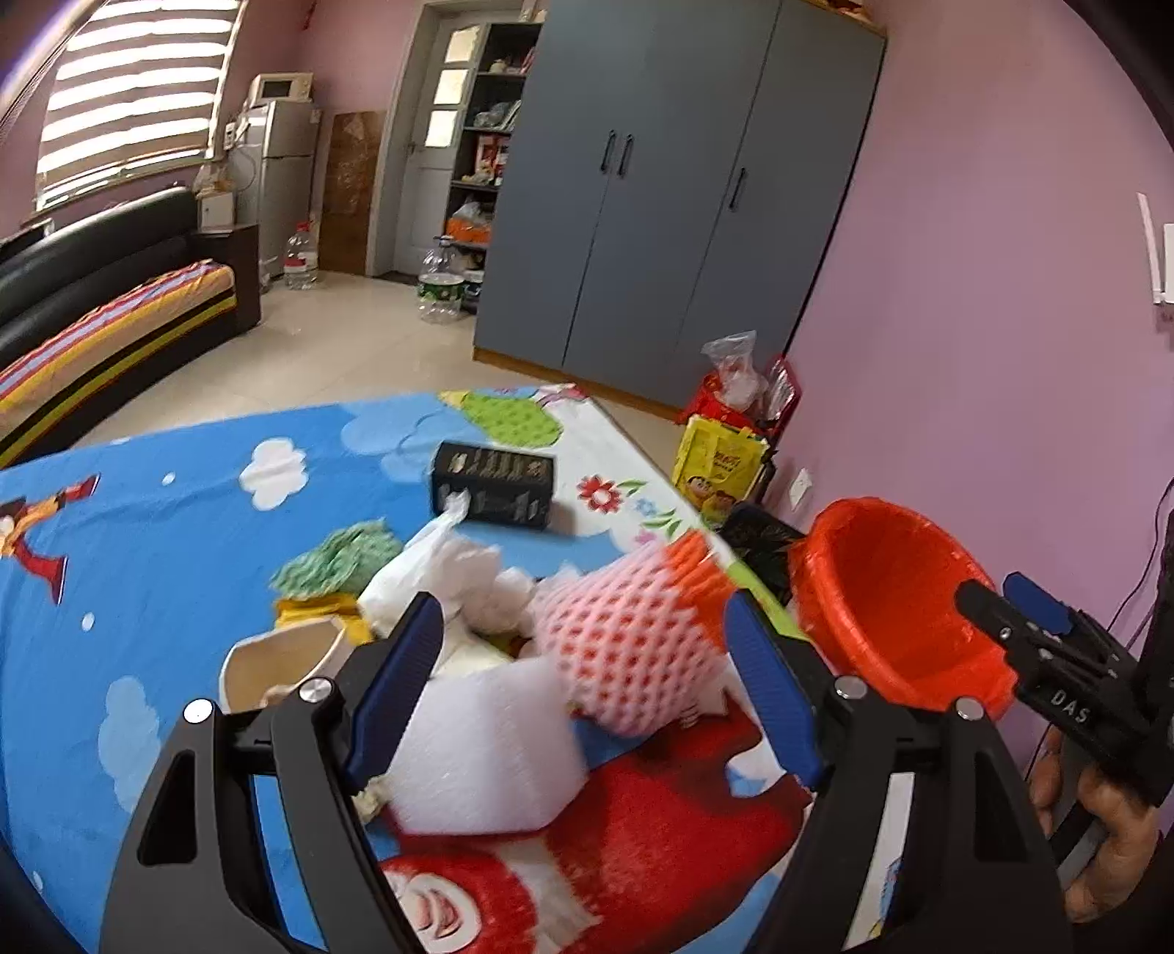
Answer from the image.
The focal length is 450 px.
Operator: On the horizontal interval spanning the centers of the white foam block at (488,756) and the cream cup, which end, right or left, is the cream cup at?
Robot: left
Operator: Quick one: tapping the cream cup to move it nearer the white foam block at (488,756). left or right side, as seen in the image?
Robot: left
